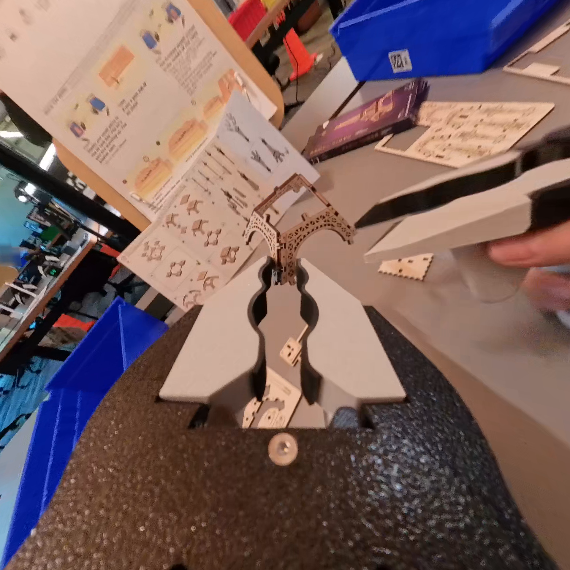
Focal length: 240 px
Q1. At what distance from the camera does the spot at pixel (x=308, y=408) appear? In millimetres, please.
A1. 242 mm from the camera.

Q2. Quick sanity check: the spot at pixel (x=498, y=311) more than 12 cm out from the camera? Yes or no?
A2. yes

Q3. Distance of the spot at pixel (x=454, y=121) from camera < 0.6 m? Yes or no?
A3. yes

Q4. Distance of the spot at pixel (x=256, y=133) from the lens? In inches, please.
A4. The spot at pixel (x=256, y=133) sits about 13.9 in away.

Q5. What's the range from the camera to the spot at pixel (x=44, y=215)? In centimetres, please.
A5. 195.8 cm from the camera.

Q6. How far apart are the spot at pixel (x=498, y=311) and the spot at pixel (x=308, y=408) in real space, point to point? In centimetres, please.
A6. Around 18.7 cm.

